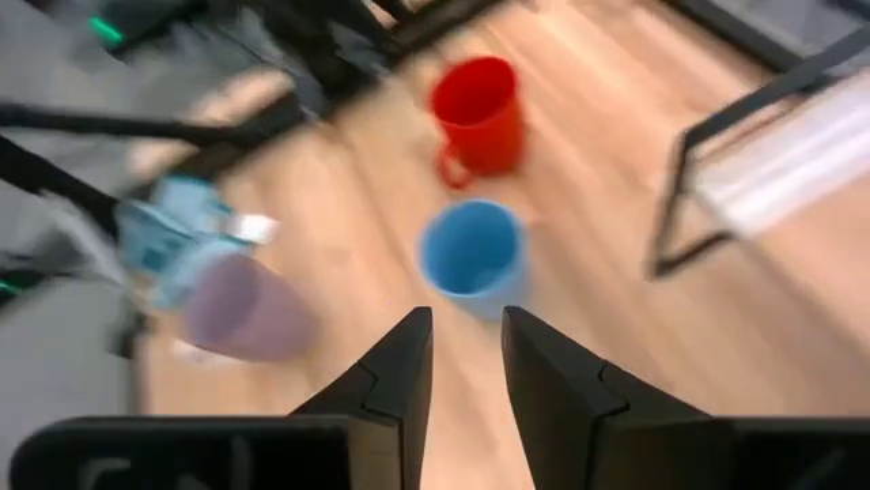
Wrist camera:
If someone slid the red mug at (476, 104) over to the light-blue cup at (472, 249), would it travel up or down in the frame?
down
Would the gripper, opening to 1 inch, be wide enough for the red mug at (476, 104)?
no
